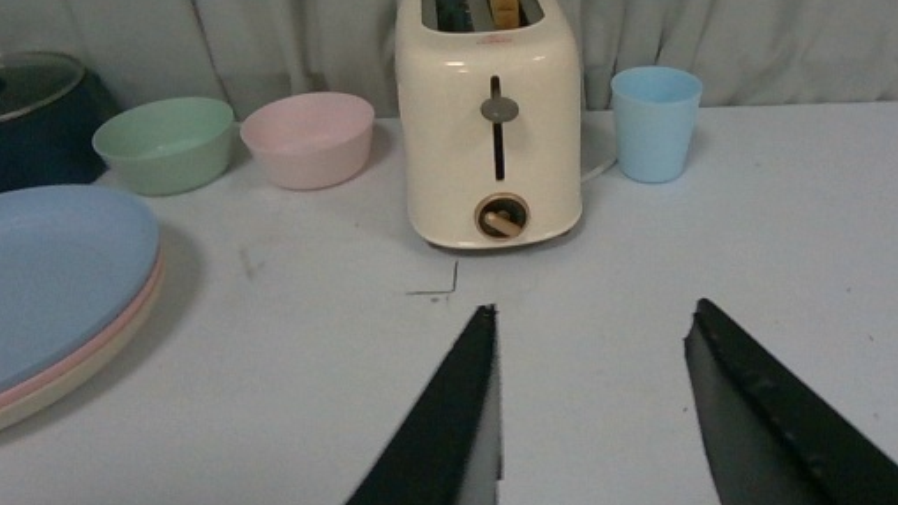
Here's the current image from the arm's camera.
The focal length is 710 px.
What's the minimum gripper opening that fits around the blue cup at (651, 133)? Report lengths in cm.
6.4 cm

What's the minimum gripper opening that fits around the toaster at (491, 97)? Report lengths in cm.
12.8 cm

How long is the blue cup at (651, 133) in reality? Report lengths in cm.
10.6 cm

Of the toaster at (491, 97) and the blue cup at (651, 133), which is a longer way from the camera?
the blue cup

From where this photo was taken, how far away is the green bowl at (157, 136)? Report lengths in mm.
671 mm

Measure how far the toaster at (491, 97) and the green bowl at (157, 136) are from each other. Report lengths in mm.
386 mm

